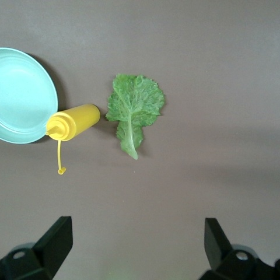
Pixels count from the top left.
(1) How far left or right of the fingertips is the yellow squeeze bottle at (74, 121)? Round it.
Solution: left by 12 centimetres
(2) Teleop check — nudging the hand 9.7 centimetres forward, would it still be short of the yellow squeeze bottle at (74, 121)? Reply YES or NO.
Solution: YES
